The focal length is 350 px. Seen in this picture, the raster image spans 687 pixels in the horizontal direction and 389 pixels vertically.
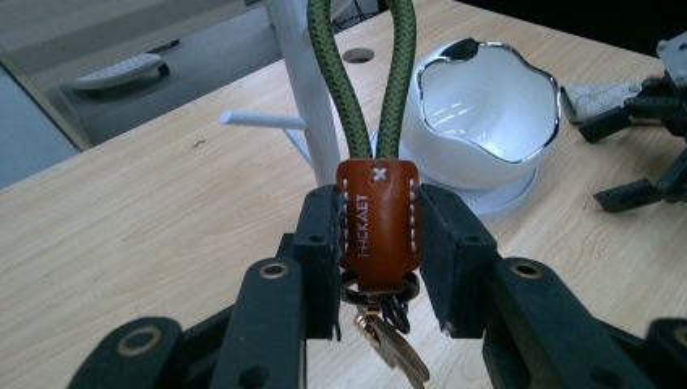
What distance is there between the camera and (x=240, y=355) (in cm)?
5.2

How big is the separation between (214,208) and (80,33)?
1.240 metres

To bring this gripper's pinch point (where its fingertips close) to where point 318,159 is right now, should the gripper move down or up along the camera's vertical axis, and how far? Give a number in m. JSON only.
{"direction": "up", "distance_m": 0.031}

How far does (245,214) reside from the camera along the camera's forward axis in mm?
350

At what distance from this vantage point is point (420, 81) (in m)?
0.280

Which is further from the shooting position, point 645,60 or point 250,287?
point 645,60

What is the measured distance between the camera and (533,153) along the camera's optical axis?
266 mm

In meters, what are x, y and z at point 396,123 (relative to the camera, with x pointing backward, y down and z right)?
(-0.105, -0.021, 0.016)

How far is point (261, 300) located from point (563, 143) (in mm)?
399

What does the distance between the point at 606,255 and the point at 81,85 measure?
213.4cm

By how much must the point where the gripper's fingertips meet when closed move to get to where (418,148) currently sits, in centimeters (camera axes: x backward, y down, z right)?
(-17.8, -4.6, 5.3)

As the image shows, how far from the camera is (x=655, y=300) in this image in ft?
0.837

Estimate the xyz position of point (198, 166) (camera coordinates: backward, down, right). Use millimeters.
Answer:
(-407, -33, -169)

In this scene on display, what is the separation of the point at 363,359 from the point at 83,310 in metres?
0.242

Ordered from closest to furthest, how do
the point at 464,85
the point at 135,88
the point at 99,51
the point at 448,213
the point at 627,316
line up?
1. the point at 448,213
2. the point at 627,316
3. the point at 464,85
4. the point at 99,51
5. the point at 135,88

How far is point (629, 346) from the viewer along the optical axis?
6.2 centimetres

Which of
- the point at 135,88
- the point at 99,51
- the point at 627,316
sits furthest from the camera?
the point at 135,88

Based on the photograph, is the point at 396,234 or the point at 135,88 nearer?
the point at 396,234

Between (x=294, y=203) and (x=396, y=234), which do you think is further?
(x=294, y=203)

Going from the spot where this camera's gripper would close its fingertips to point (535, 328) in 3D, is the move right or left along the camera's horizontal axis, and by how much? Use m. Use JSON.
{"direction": "right", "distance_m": 0.021}

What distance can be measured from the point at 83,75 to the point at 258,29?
3.685 ft

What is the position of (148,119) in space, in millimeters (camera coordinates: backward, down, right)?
(-1601, -347, -895)

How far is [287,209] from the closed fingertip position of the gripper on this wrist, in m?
0.244

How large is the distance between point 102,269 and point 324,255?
0.336 metres

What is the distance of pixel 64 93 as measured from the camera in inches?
71.59

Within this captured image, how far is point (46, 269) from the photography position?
33.0 centimetres

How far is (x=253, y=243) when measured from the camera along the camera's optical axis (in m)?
0.326
